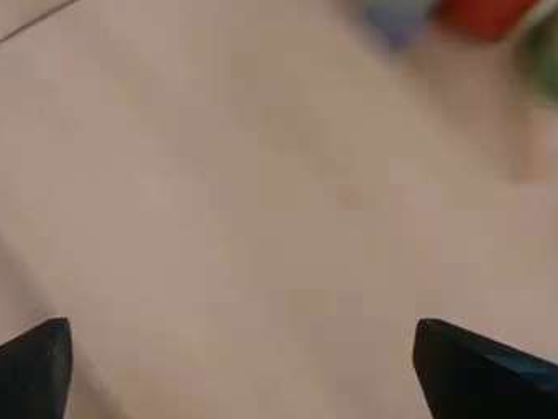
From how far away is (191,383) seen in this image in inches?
7.87

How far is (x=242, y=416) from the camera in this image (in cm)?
20.1

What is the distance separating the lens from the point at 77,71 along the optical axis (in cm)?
23.1

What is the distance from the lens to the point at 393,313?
0.751 feet

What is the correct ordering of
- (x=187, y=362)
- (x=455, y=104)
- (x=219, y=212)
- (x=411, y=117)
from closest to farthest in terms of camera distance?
(x=187, y=362), (x=219, y=212), (x=411, y=117), (x=455, y=104)

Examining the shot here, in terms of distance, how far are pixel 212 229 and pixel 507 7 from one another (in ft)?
0.700

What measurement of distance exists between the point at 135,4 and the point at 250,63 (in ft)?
0.200

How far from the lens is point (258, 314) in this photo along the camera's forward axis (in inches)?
8.46

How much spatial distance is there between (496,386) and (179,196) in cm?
16.0

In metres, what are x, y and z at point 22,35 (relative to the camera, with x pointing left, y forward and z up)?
(0.117, 0.232, 0.079)

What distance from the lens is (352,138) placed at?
0.250m

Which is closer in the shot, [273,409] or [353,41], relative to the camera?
[273,409]

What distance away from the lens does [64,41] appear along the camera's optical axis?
23.5 centimetres

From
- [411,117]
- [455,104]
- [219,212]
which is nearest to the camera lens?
[219,212]

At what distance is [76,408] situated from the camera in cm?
23.0

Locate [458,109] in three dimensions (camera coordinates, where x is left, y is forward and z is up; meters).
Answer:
(-0.101, 0.325, 0.057)

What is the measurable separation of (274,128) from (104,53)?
84mm

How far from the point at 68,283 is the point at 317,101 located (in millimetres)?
137

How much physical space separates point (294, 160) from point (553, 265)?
12.6 centimetres

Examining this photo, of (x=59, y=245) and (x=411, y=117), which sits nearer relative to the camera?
(x=59, y=245)

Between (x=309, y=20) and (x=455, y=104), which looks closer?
(x=309, y=20)

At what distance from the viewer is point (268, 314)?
0.216 m

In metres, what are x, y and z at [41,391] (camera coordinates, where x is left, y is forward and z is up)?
(0.039, 0.082, -0.030)
